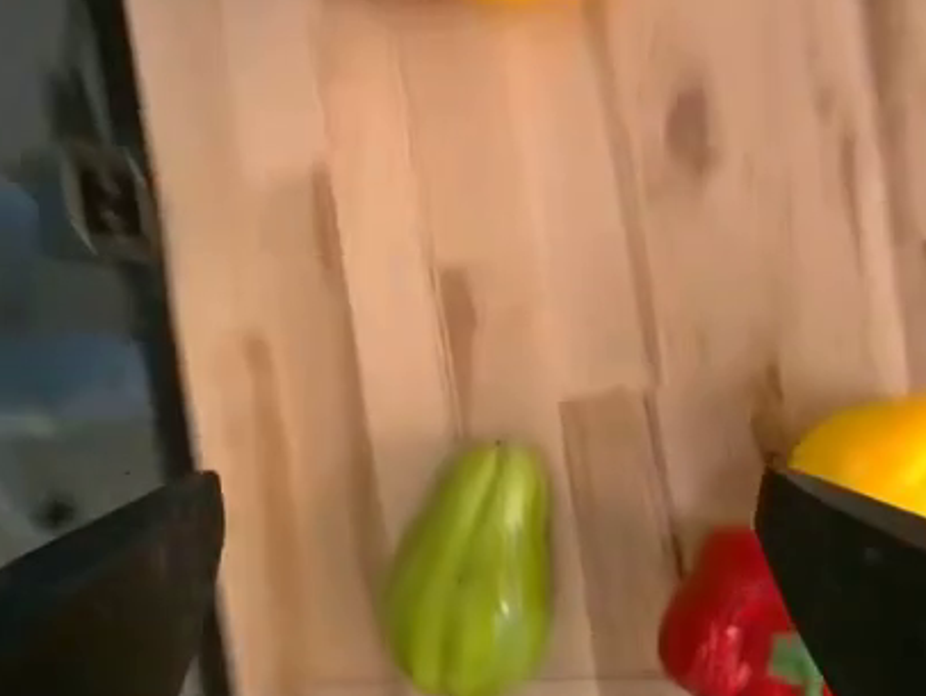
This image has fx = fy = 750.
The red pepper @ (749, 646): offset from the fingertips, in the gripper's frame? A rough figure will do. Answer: right by 4 inches, then down by 4 inches, then forward by 4 inches
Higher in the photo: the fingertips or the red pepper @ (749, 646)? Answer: the fingertips
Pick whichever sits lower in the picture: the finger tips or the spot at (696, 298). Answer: the finger tips
